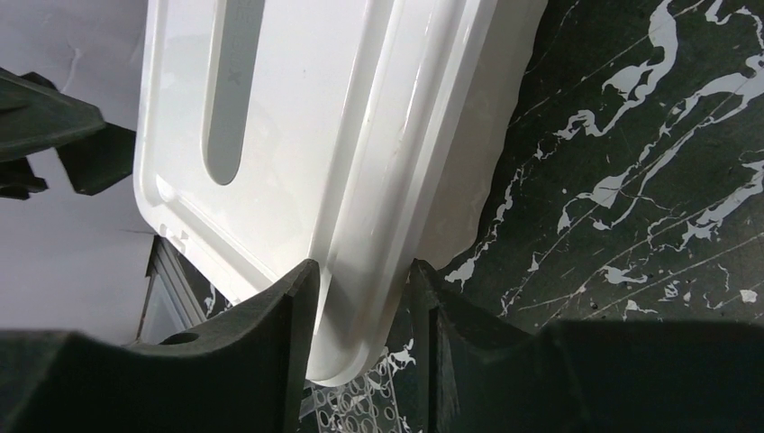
Taken left-right from the claw, the white lid near [341, 122] is located 8mm left.
The forward distance from the fingertips along the gripper's axis to the white lid near [341, 122] is 42mm.
